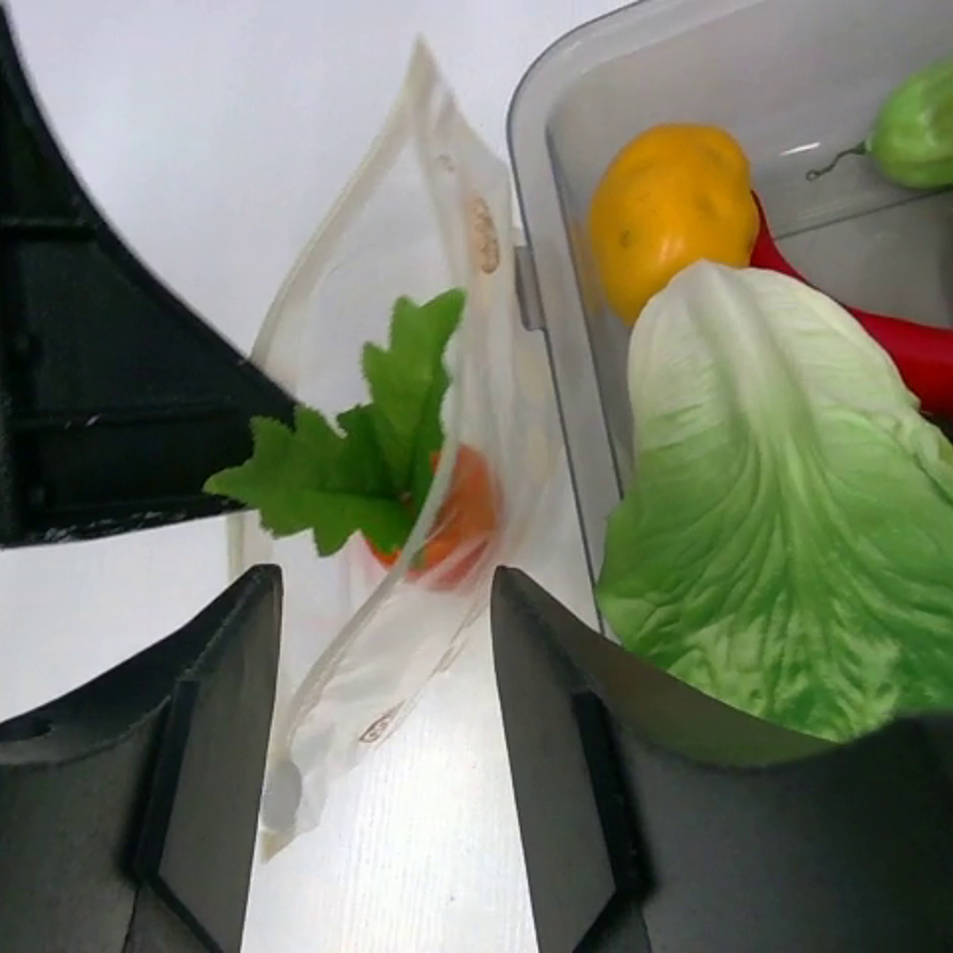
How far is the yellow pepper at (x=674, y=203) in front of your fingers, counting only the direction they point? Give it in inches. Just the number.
7.5
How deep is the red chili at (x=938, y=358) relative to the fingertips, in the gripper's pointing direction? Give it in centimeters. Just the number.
12.5
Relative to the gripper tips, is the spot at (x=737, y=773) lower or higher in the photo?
Lower.
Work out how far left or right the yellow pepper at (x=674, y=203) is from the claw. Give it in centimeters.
right 11.0
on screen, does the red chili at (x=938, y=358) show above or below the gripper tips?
Above.
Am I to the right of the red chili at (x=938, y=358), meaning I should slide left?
No.
